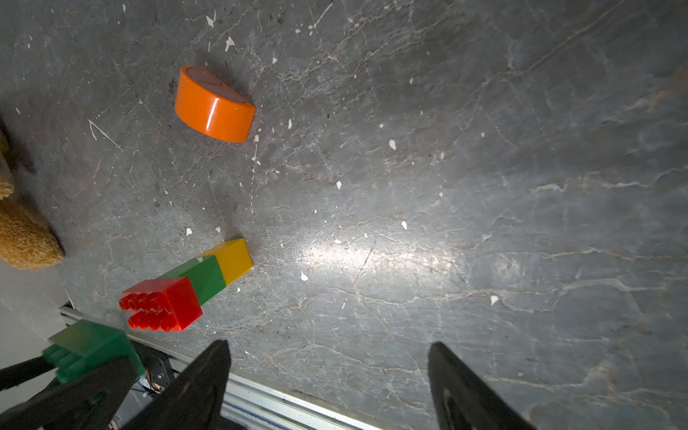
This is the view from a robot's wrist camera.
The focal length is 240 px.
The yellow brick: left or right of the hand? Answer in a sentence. Relative to the gripper, the yellow brick is on the left.
